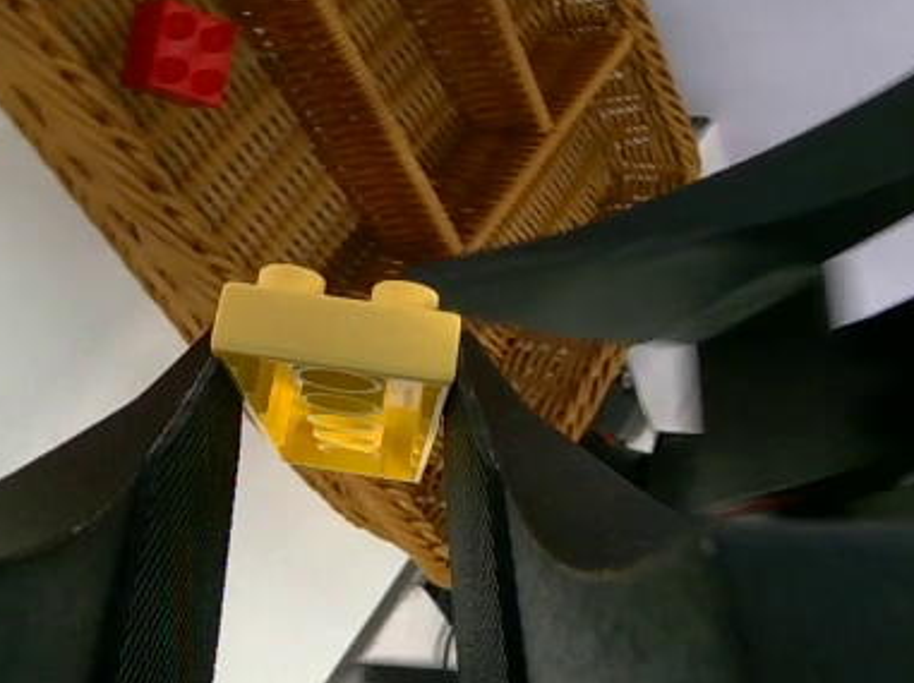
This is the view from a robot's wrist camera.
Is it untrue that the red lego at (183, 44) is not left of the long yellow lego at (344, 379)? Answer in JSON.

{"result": "yes"}

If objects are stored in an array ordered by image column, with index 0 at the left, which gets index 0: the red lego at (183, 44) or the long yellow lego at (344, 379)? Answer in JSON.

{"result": "the red lego"}

